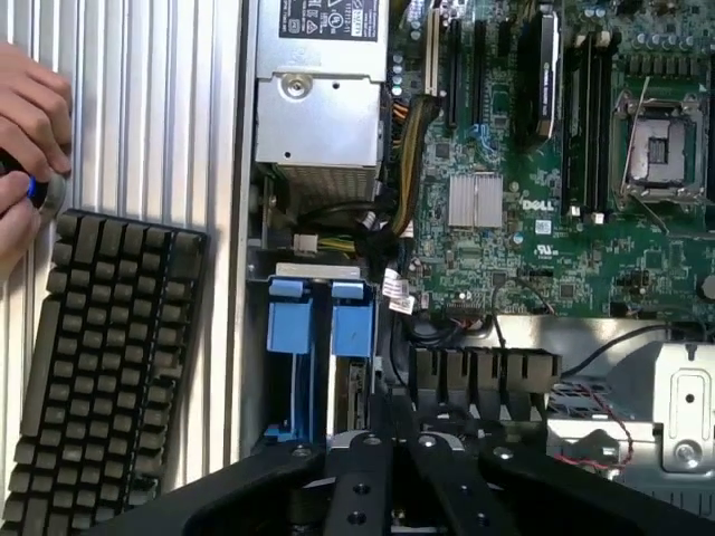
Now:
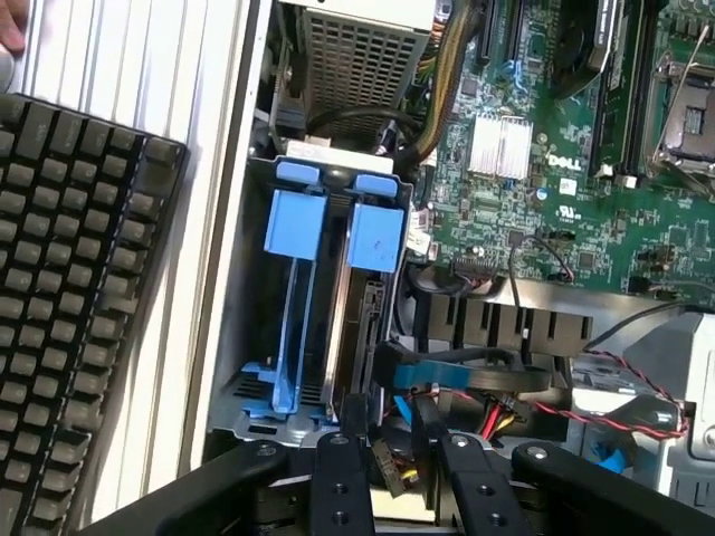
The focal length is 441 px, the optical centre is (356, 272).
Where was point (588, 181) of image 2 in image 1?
[561, 219]
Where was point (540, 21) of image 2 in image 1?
[501, 81]
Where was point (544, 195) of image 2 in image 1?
[520, 239]
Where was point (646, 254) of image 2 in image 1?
[623, 280]
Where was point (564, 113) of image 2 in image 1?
[532, 160]
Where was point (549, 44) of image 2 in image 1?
[511, 100]
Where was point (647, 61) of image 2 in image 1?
[605, 105]
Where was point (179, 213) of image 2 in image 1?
[207, 289]
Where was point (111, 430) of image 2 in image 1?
[172, 474]
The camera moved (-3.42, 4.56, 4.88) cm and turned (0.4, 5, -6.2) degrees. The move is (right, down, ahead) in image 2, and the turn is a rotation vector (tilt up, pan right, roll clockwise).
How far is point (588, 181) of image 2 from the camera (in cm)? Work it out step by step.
In image 1: (561, 219)
Lens distortion: small
With the camera's turn undone = (561, 219) rotated by (-0.4, -5, 6.2) degrees = (520, 244)
Parallax in x = 520 - 588 = -68 px
Pixels from centre = 520 - 356 = 164 px
Depth = (focal length · move right - pixels from centre · move ahead) / parallax = (441 · (-3.42) - 164 · 4.88) / (-68) = (-1508.22 - 800.32) / (-68) = -2308.54 / (-68) = 33.9 cm
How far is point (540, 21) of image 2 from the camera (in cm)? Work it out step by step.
In image 1: (501, 81)
Lens distortion: small
With the camera's turn undone = (501, 81) rotated by (-0.4, -5, 6.2) degrees = (478, 104)
Parallax in y = 104 - 21 = 83 px
Pixels from centre = 104 - 272 = -168 px
Depth = (focal length · move down - pixels from centre · move ahead) / parallax = (441 · 4.56 - (-168) · 4.88) / 83 = (2010.96 - (-819.84)) / 83 = 2830.8 / 83 = 34.1 cm
